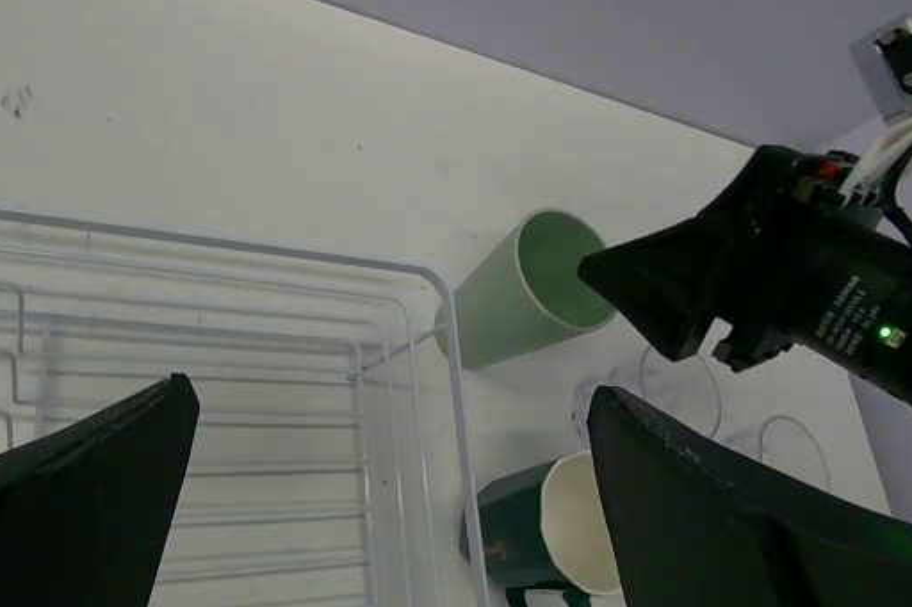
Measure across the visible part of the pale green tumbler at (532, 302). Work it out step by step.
Physical span ≈ 8.0 cm
Opposite edges: (509, 233), (547, 346)
Apparent span = sqrt((547 - 509)^2 + (346 - 233)^2) = 119 px
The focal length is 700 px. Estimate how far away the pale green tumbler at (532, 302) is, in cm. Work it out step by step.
Distance from the camera = focal length * physical span / apparent span = 700 * 8.0 / 119 = 47.1 cm
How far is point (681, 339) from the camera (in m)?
0.32
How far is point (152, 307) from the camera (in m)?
0.44
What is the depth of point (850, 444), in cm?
75.1
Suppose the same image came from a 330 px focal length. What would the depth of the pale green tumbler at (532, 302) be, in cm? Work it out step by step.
Distance from the camera = focal length * physical span / apparent span = 330 * 8.0 / 119 = 22.2 cm
